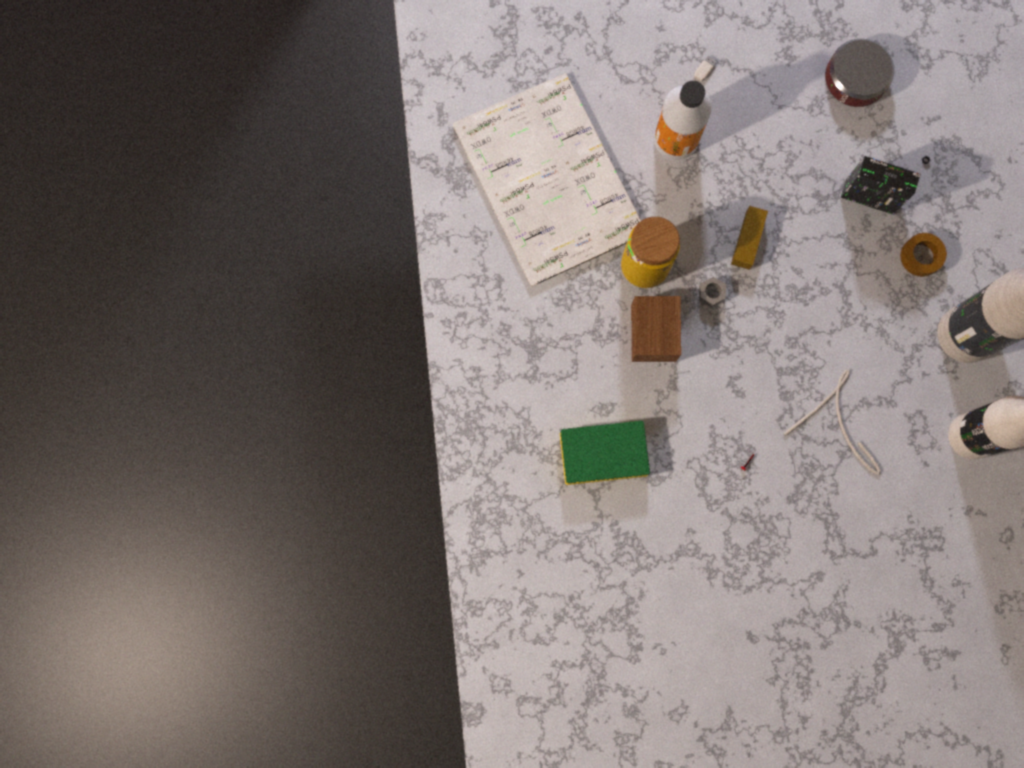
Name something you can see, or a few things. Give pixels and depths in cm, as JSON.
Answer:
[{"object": "sponge", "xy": [604, 452], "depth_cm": 149.5}, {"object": "bottle", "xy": [682, 120], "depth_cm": 147.7}]

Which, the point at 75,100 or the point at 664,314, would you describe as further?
the point at 75,100

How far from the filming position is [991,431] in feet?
4.58

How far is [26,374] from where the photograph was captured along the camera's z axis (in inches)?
88.48

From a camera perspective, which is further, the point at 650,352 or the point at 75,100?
the point at 75,100

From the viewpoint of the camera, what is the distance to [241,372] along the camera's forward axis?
7.375ft

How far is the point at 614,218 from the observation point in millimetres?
1567

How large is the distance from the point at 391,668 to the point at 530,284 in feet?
2.98

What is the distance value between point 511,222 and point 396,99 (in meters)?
0.88

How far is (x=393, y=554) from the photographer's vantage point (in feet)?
7.18

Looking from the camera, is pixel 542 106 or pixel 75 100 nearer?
pixel 542 106

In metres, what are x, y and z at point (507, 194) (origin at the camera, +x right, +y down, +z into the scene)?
(-0.006, -0.249, 1.573)

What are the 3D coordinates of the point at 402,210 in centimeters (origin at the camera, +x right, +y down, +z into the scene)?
(-21.0, -33.3, 230.1)

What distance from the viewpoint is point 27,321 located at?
7.430 feet

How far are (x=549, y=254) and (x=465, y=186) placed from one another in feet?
0.48

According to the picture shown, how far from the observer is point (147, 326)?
2.26 metres

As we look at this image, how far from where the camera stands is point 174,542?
2.19 metres

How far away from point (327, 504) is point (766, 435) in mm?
962
